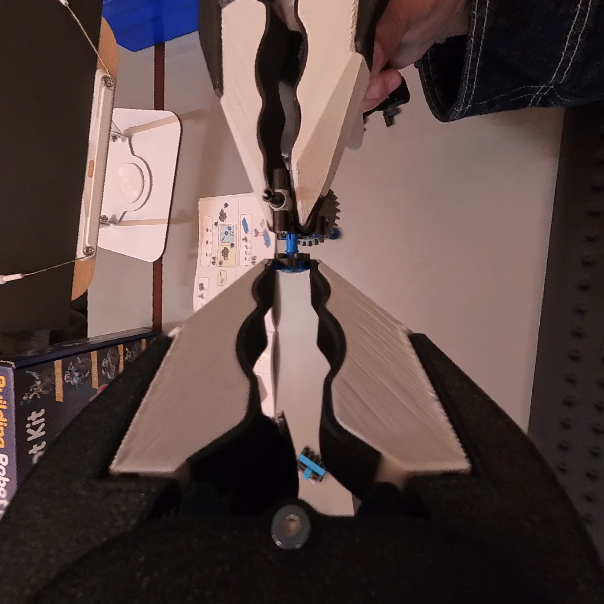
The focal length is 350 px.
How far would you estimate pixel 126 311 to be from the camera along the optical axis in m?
0.59

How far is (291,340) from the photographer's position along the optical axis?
1.533ft

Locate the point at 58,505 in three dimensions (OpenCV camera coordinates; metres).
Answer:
(-0.040, 0.033, 0.057)

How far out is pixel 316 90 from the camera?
130 millimetres

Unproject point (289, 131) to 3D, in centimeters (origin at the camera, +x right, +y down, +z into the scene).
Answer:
(-0.6, -8.0, 16.4)

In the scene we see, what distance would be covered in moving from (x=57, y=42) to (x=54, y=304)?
0.28 m

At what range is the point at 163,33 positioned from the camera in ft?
1.62

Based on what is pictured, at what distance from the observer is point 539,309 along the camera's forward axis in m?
0.35

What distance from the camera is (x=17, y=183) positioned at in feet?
1.20

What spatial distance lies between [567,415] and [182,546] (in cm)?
39.2

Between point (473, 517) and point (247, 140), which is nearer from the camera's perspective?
point (473, 517)

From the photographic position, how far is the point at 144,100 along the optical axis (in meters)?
0.54

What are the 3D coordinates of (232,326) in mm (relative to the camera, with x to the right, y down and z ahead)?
(-19, 7, 96)

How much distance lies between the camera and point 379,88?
20.6 cm

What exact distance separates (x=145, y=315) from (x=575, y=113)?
23.13 inches

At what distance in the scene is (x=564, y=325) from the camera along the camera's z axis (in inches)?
12.95

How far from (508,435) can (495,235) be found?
34.5 centimetres

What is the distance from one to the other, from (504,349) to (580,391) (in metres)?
0.07

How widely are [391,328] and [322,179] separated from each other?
69 mm

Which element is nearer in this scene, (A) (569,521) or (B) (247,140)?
(A) (569,521)
